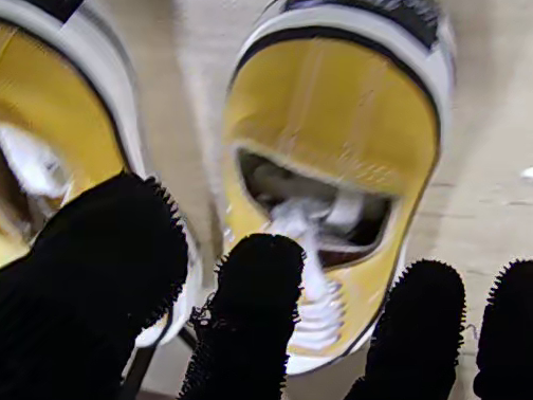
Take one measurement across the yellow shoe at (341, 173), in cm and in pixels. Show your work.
True size ~ 5.3 cm
Edge pixels: (224, 151), (424, 189)
Size in pixels = sqrt((424 - 224)**2 + (189 - 151)**2) = 204 px
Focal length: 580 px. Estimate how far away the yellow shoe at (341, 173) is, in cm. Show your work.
Distance from the camera = focal length * true size / size in pixels = 580 * 5.3 / 204 = 15.1 cm
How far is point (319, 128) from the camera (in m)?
0.14
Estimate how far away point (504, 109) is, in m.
0.19
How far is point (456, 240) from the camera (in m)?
0.27
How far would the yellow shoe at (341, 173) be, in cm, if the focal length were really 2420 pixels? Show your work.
Distance from the camera = focal length * true size / size in pixels = 2420 * 5.3 / 204 = 62.9 cm
